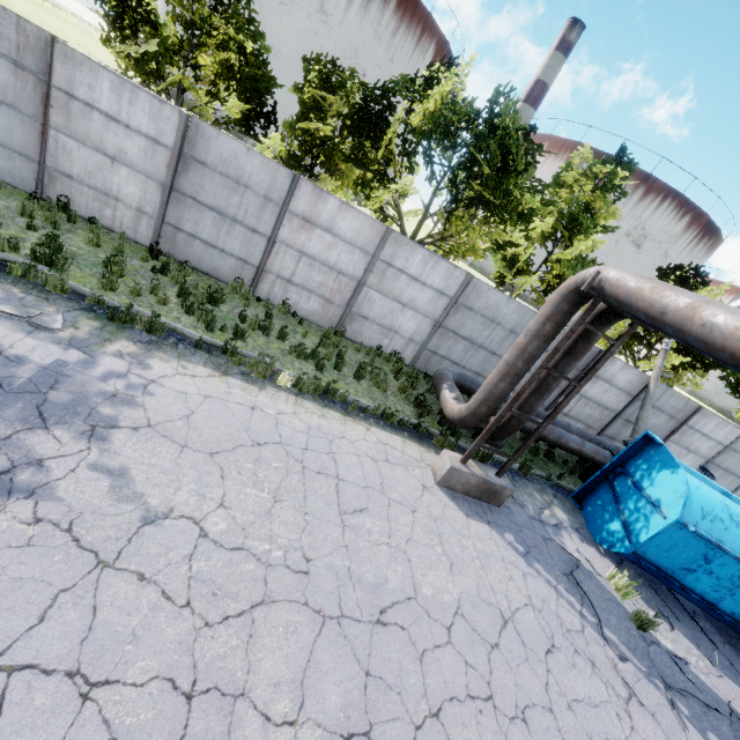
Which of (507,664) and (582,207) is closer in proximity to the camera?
(507,664)

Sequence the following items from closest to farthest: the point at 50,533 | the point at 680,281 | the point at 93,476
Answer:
the point at 50,533 → the point at 93,476 → the point at 680,281

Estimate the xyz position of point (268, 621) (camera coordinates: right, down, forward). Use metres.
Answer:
(-1.15, 2.86, 4.21)

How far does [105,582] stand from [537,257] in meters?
89.2

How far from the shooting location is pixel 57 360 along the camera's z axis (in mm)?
5777

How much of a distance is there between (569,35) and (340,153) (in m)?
68.5

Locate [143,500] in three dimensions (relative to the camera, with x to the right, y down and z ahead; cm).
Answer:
(-284, 164, 465)

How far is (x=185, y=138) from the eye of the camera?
30.9 ft

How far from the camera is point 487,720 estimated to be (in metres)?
4.50

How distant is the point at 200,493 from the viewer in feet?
16.8

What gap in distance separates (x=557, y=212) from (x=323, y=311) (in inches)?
473

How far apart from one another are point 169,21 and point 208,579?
800 inches

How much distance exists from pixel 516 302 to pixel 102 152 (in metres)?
12.3

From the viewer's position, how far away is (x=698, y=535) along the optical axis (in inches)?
308

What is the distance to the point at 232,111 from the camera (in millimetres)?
12375

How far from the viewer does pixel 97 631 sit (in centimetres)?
344

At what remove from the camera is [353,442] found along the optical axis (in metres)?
7.83

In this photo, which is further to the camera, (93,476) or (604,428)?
(604,428)

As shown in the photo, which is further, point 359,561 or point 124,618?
point 359,561

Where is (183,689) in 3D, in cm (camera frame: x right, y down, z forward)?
(-172, 294, 340)

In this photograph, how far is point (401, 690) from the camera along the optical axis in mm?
4305

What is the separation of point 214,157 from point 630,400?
16.5m

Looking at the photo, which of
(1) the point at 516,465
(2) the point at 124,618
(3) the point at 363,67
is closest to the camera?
(2) the point at 124,618
